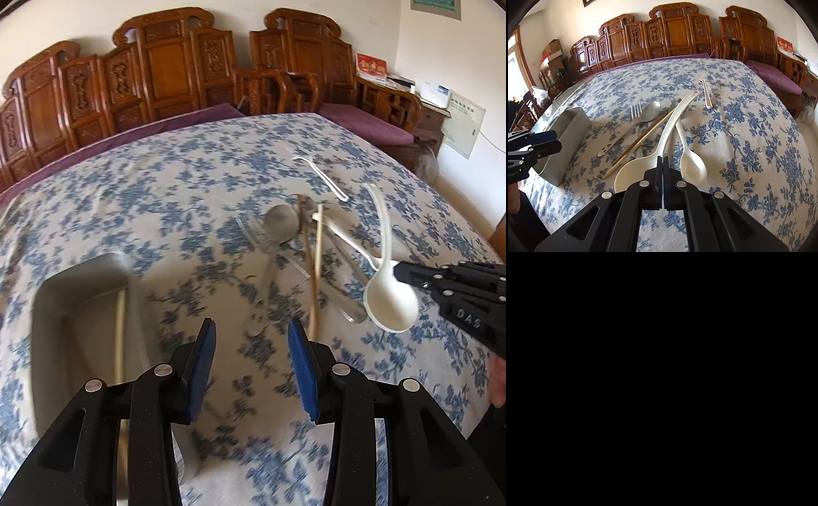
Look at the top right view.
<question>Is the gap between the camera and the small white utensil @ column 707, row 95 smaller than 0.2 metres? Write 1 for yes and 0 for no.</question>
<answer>0</answer>
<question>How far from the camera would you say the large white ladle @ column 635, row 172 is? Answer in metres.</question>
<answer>0.13 metres.</answer>
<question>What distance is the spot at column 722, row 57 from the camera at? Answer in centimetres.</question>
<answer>60 centimetres.</answer>
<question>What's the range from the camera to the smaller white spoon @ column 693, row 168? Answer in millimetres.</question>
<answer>154 millimetres.</answer>
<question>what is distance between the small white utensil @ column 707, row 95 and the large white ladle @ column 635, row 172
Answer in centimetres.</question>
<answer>24 centimetres.</answer>
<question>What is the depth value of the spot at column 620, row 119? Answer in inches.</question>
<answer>11 inches.</answer>
